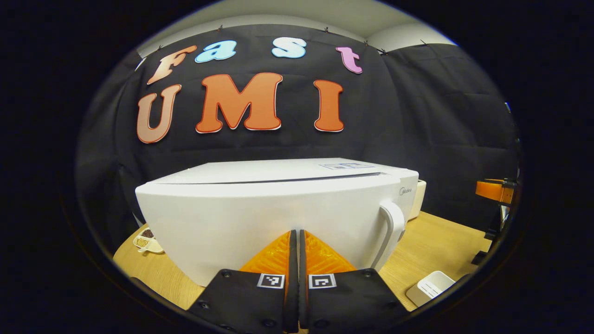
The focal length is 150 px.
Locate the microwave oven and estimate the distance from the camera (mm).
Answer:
(278,209), 136 mm

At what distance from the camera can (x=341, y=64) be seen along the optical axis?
638mm

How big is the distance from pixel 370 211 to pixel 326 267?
96 millimetres

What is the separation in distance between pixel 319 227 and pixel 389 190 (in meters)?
0.098

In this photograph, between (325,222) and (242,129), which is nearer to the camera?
(325,222)

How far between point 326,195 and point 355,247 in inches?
3.88

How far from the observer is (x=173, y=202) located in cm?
11.6

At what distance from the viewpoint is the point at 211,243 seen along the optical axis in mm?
130

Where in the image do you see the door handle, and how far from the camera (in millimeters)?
(392, 227), 124 millimeters

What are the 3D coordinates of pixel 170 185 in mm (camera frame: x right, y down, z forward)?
(-142, 21, 123)

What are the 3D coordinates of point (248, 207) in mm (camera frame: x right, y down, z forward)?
(-44, 40, 130)

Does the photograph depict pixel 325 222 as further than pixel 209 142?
No

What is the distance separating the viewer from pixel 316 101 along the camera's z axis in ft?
2.042

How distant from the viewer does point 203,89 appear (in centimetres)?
46.8

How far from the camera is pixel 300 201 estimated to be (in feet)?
0.455

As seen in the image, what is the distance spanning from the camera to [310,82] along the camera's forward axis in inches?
23.76

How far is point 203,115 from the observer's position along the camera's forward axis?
490mm

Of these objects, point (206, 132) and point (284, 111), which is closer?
point (206, 132)

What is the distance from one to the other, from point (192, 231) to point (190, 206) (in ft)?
0.124

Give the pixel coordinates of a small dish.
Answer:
(147, 241)
